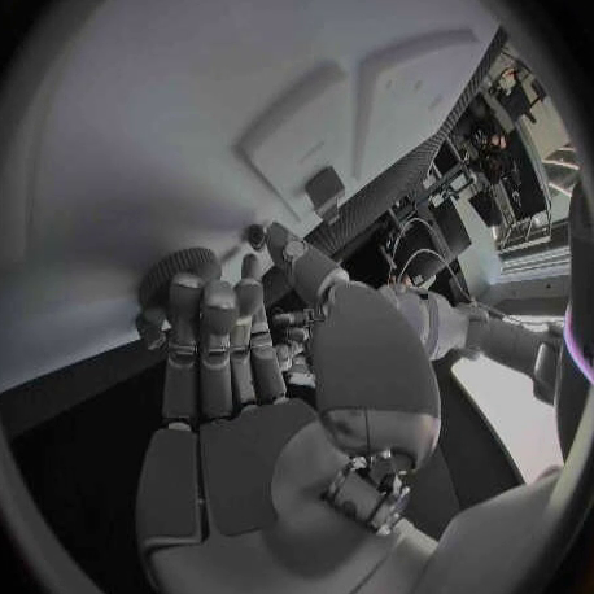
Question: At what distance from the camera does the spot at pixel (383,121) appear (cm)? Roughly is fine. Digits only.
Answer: 9

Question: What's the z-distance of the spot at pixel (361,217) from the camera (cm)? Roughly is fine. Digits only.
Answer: 36

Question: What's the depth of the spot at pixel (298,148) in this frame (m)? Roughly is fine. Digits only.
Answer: 0.08

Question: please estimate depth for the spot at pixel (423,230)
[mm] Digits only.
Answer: 931

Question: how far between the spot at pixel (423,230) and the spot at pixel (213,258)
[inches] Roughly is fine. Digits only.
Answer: 49

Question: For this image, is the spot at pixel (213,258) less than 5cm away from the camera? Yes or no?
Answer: no

